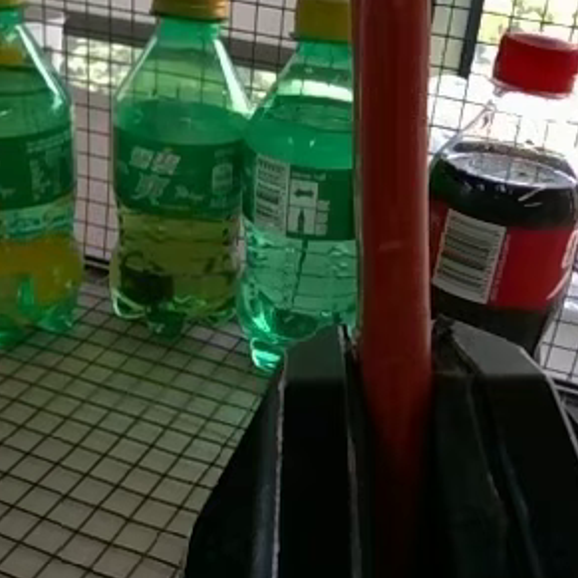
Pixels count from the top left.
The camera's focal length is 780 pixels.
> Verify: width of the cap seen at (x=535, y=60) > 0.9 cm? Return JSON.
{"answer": true}
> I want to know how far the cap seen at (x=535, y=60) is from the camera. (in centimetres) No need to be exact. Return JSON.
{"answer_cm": 26}
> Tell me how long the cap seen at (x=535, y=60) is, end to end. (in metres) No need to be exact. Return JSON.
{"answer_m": 0.03}
